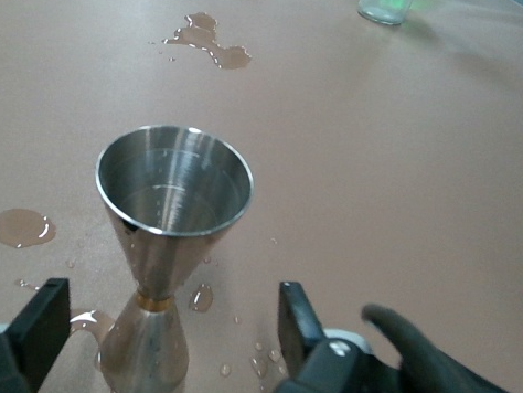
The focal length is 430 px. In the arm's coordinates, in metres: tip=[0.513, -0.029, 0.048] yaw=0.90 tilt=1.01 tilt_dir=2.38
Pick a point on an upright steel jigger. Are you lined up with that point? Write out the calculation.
Upright steel jigger: at (170, 243)
Going straight down, the gripper lands at: (172, 318)
Error right in the image ≈ -0.006 m
Error up in the image ≈ -0.014 m (measured parallel to the ground, though from here the point appears above the landing spot)
Image right, in the arm's axes = (cos(yaw), sin(yaw)) = (cos(0.90), sin(0.90)) = (0.622, 0.783)
Image up, in the arm's axes = (-sin(yaw), cos(yaw)) = (-0.783, 0.622)
Move = error right × image right + error up × image up = -0.006 × (0.622, 0.783) + (-0.014) × (-0.783, 0.622) = (0.007, -0.013) m
Target = tip + move = (0.513, -0.029) + (0.007, -0.013) = (0.520, -0.042) m
Length of the move = √(0.007² + (-0.013)²) = 0.015 m
Lined up (within 0.02 m)? 0.015 < 0.02, so yes
